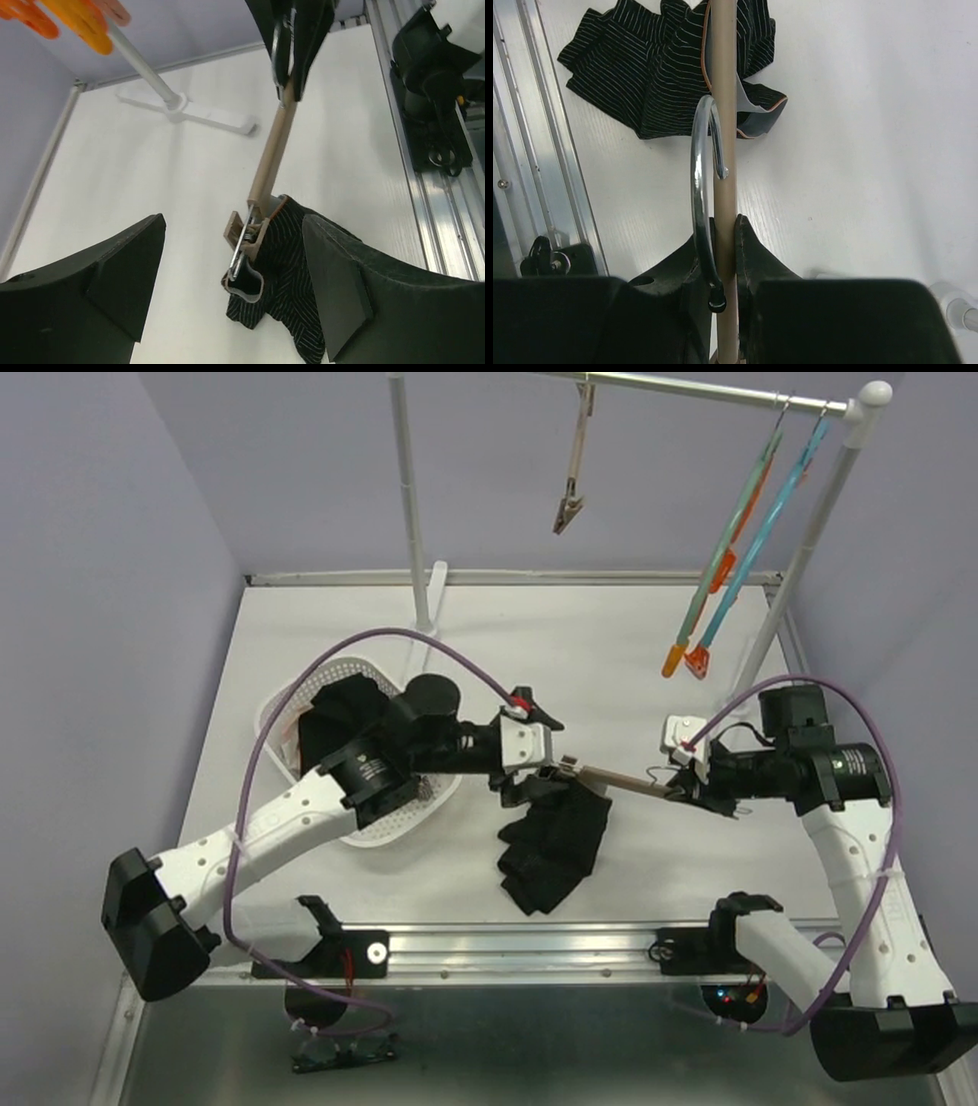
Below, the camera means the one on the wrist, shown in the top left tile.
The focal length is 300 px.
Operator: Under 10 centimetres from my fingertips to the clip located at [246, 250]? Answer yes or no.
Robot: yes
